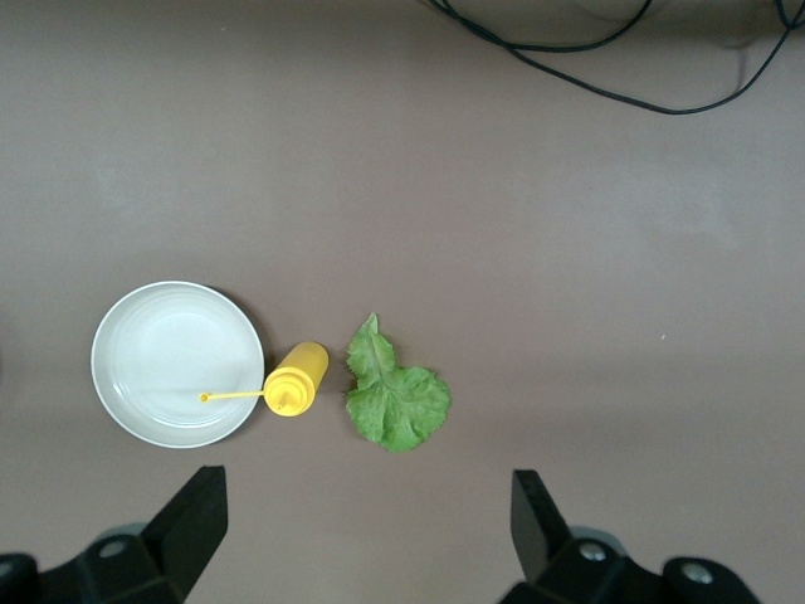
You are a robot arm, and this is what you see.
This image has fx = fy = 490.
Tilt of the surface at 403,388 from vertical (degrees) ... 86
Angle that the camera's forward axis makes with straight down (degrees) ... 6
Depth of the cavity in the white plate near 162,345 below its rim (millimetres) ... 20
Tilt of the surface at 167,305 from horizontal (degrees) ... 16
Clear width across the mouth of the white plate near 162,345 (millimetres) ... 186
